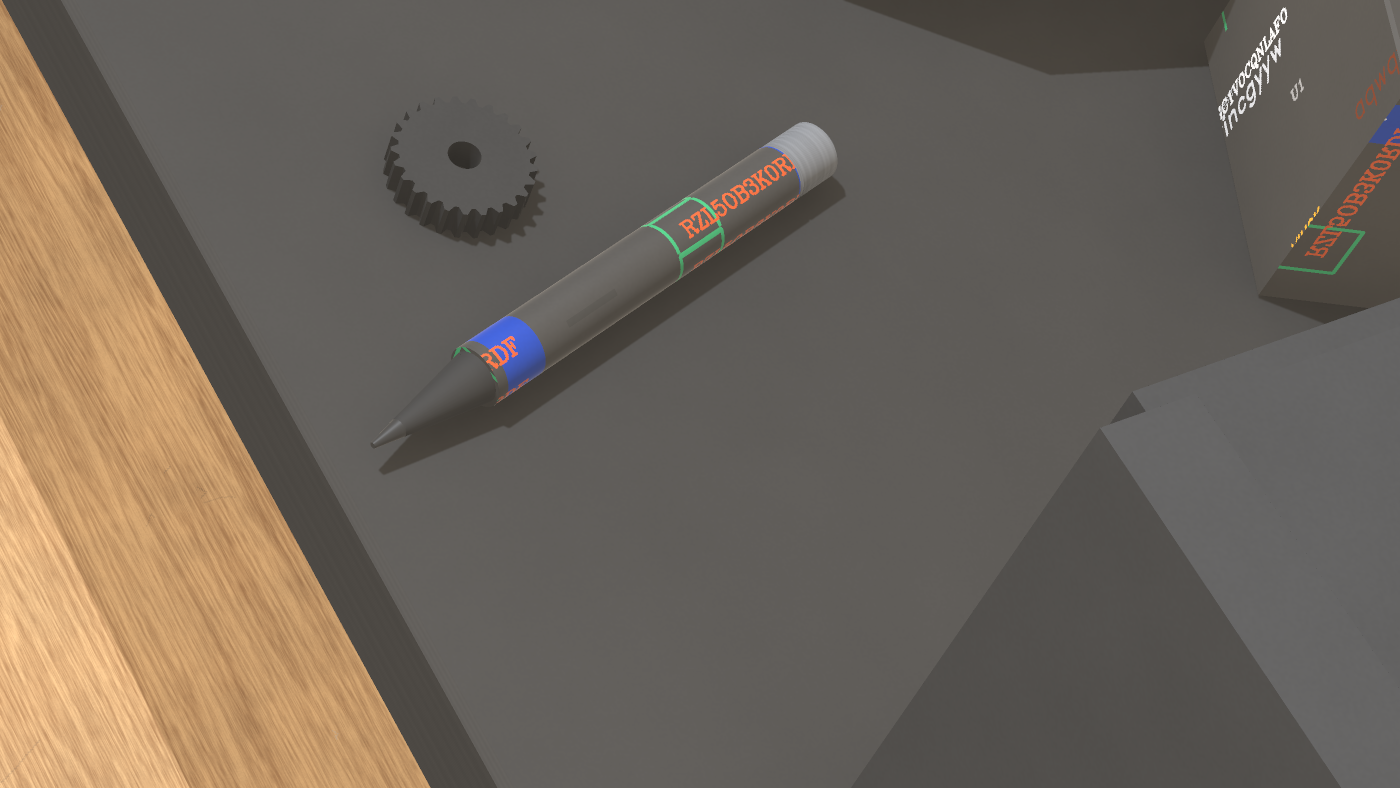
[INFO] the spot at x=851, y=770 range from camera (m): 0.587
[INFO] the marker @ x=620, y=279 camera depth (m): 0.621
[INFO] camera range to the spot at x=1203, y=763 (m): 0.404
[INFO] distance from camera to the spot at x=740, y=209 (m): 0.641
